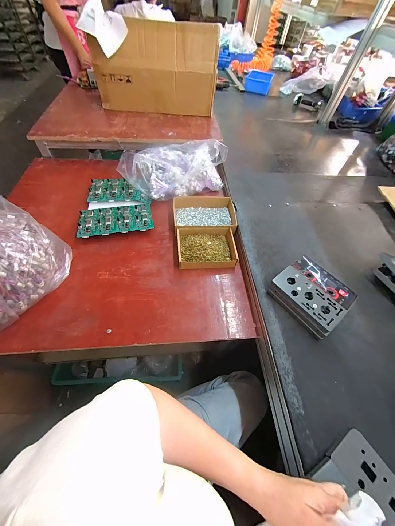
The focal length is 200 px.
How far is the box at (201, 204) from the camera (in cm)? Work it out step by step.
Opposite edges: (173, 212), (236, 215)
True size ≈ 22.3 cm
Size in the image = sqrt((236 - 173)^2 + (215 - 212)^2) = 63 px
Distance from the camera = focal length * true size / size in the image = 200 * 22.3 / 63 = 70.8 cm
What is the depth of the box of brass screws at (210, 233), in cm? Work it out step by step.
Opposite edges: (177, 248), (236, 248)
True size ≈ 18.5 cm
Size in the image = 236 - 177 = 59 px
Distance from the camera = focal length * true size / size in the image = 200 * 18.5 / 59 = 62.7 cm
